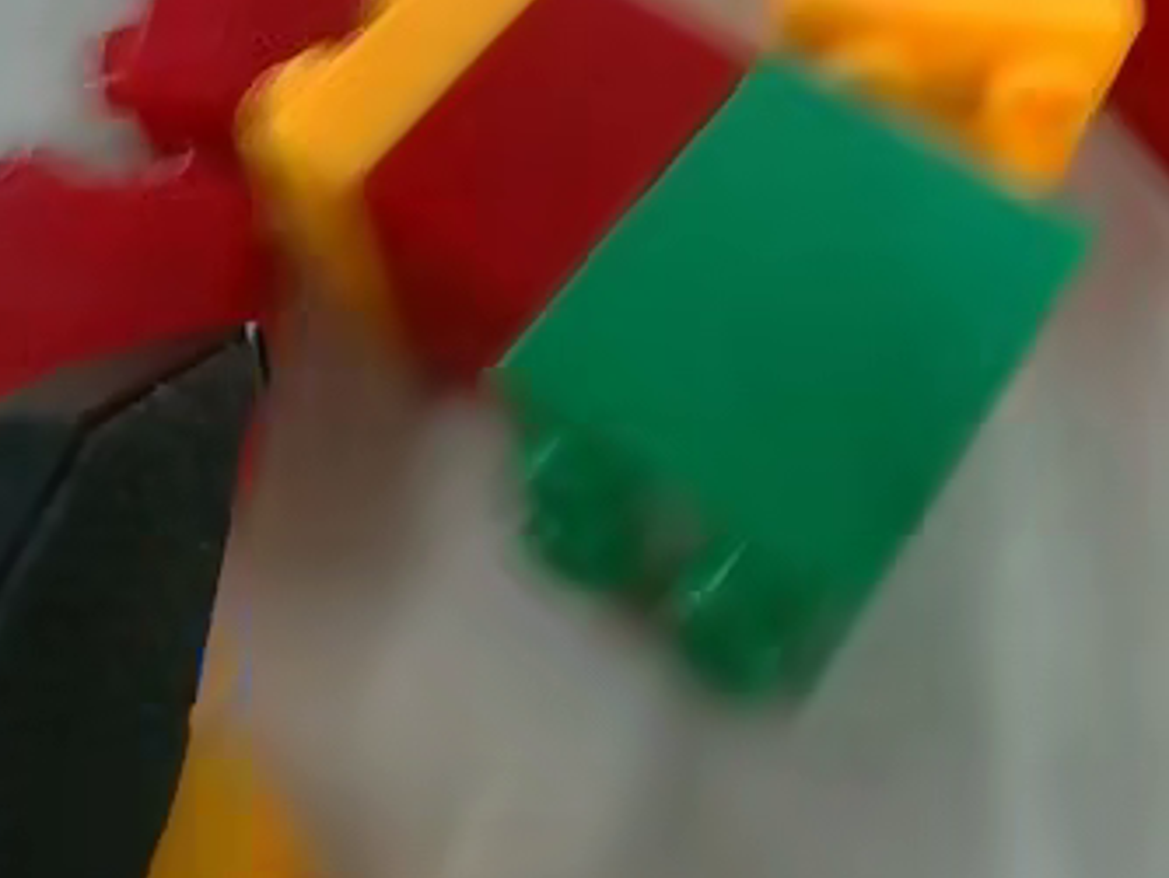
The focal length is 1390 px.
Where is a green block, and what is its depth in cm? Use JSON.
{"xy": [789, 341], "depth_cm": 9.9}
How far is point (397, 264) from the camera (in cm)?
11.2
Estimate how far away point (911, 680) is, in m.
0.12
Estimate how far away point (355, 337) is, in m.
0.13
